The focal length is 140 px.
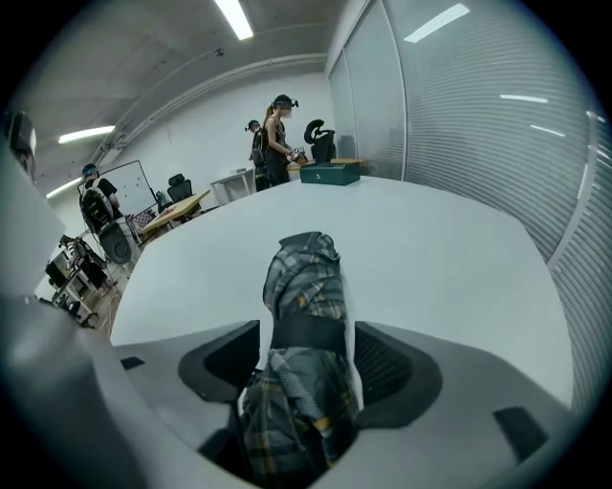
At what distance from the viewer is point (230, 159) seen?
2547mm

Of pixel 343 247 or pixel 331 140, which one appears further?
pixel 331 140

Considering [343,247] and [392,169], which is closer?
[343,247]

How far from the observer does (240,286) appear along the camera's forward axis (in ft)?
0.625

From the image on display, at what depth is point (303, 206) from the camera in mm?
399

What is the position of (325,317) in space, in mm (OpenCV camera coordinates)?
(13, 45, 86)

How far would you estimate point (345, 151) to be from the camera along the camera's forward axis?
2114mm

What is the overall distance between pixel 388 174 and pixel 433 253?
4.323 feet

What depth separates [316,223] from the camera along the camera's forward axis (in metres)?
0.308

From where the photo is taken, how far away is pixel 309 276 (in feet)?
0.349

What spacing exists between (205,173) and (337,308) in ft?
12.378

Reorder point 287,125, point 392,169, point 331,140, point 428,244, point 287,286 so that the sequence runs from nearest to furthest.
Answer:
1. point 287,286
2. point 428,244
3. point 331,140
4. point 392,169
5. point 287,125

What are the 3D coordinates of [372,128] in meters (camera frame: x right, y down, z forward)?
(0.690, -1.227, 1.177)

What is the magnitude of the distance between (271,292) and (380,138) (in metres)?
1.649

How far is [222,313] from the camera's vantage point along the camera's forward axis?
6.12 inches

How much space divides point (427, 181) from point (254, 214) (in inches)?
40.91

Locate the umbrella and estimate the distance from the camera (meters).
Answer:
(304, 278), 0.105 meters

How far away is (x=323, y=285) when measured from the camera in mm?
103
